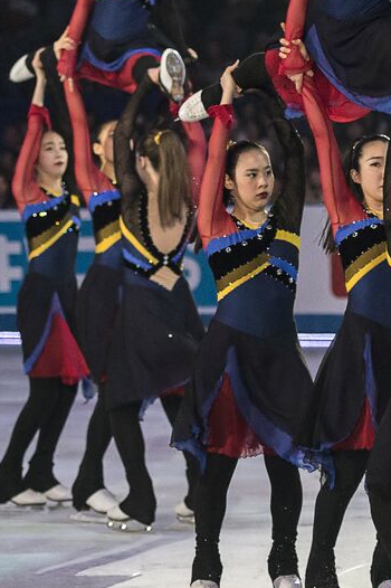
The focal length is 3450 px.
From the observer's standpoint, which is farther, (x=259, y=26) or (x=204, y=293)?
(x=259, y=26)

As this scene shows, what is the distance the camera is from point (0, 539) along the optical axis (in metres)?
12.2

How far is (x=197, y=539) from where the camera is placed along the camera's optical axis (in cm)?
985

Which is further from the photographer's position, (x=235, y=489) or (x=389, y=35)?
(x=235, y=489)

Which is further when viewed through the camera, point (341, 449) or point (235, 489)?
point (235, 489)

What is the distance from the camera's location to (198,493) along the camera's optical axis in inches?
397

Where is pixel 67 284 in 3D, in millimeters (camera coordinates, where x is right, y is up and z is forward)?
(-506, 38, 13648)

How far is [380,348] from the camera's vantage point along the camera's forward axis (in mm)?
9642

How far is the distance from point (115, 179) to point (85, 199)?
453 millimetres

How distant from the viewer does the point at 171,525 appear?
1268cm

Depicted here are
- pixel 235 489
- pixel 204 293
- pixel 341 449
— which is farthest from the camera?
pixel 204 293

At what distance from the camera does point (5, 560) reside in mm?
11405

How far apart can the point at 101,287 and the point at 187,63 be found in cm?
98

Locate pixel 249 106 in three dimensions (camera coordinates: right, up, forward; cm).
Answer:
(47, 161, 2966)

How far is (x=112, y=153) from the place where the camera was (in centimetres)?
1283

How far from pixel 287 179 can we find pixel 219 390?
0.65 meters

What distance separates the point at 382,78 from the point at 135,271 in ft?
8.35

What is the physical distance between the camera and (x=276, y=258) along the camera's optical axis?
10007 millimetres

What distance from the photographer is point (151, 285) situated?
1236 centimetres

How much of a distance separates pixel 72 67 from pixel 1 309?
1464 centimetres

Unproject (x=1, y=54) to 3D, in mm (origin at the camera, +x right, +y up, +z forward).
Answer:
(-1875, 2319, 33425)

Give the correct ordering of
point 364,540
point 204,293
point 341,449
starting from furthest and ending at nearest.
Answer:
point 204,293 > point 364,540 > point 341,449

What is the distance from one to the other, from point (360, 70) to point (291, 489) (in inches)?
48.6
